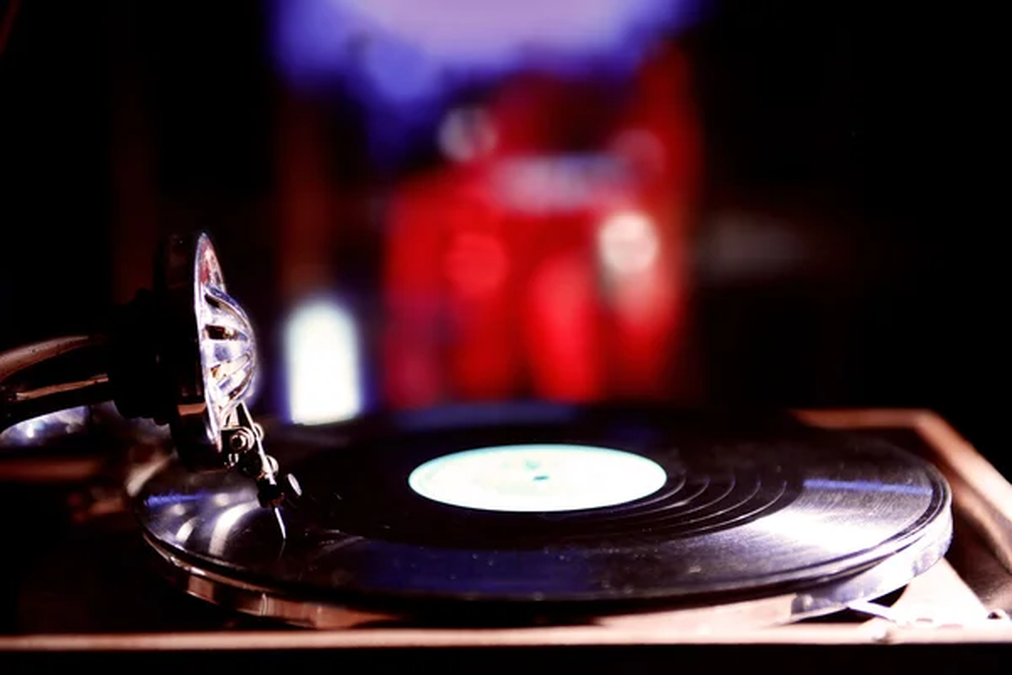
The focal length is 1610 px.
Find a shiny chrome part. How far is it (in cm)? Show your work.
Pixel: (203, 350)
Endpoints: (196, 237), (211, 468)
Span in pixels = sqrt((211 - 196)^2 + (468 - 237)^2) = 231 px
Physical span: about 6.4 cm
Distance from the camera = focal length * physical span / span in pixels = 1610 * 6.4 / 231 = 44.6 cm
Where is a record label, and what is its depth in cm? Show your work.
Pixel: (537, 478)
Endpoints: (409, 478), (665, 475)
Span in pixels = sqrt((665 - 409)^2 + (478 - 475)^2) = 256 px
Physical span: about 8.9 cm
Distance from the camera = focal length * physical span / span in pixels = 1610 * 8.9 / 256 = 56.0 cm
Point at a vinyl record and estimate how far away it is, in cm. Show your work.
Pixel: (560, 513)
Endpoints: (142, 520), (945, 507)
Span in pixels = sqrt((945 - 142)^2 + (520 - 507)^2) = 803 px
Physical span: about 24.2 cm
Distance from the camera = focal length * physical span / span in pixels = 1610 * 24.2 / 803 = 48.5 cm
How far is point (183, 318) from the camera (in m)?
0.439
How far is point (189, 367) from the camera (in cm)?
43.9
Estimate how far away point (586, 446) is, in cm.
60.9
